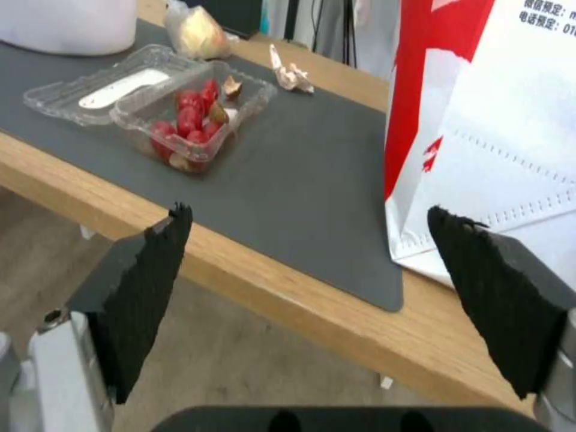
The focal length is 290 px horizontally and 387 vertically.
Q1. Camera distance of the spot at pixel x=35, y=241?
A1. 112.8 cm.

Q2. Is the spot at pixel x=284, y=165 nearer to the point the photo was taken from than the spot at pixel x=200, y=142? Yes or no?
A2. No

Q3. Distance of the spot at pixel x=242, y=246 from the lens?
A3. That's 24.6 cm.

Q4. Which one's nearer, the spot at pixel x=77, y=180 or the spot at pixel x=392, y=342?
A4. Pretty sure it's the spot at pixel x=392, y=342.

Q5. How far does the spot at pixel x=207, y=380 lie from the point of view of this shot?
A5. Maybe 90.5 cm.

